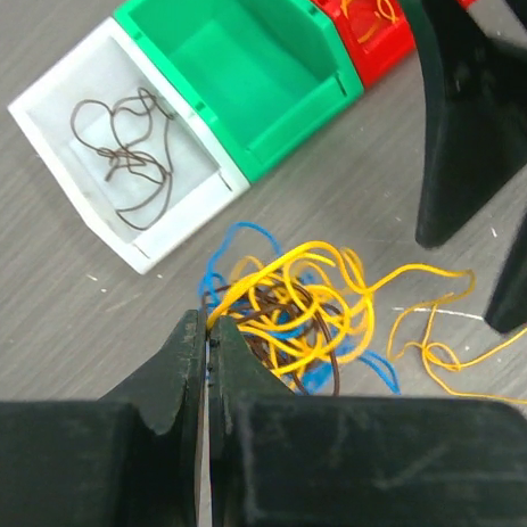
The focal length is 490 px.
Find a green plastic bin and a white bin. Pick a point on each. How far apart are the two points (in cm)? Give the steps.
Green plastic bin: at (241, 42), depth ≈ 46.5 cm
White bin: at (100, 73), depth ≈ 43.8 cm
Offset in the image plane ≈ 13.4 cm
Depth offset = 46.5 - 43.8 = 2.7 cm
Distance = √(offset in the image plane² + depth offset²) = √(13.4² + 2.7²) = 13.7 cm
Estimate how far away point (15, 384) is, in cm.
46.1
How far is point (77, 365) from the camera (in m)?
0.449
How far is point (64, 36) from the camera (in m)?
0.522
